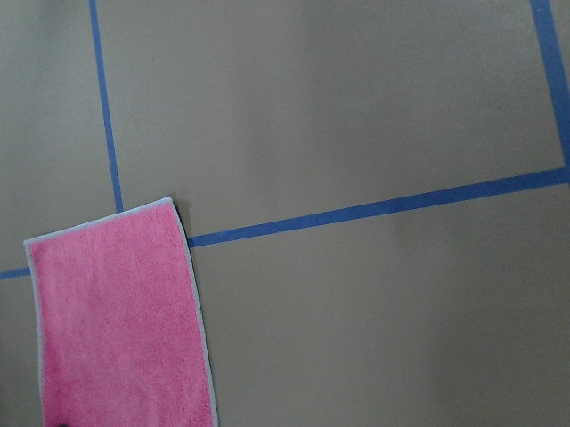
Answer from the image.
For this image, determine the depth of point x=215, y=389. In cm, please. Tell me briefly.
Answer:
Roughly 37.9 cm.
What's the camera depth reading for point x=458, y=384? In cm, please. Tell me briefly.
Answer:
Somewhere near 28.4 cm.
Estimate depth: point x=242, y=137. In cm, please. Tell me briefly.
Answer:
Around 36.5 cm.
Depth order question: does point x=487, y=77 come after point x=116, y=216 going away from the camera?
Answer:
no
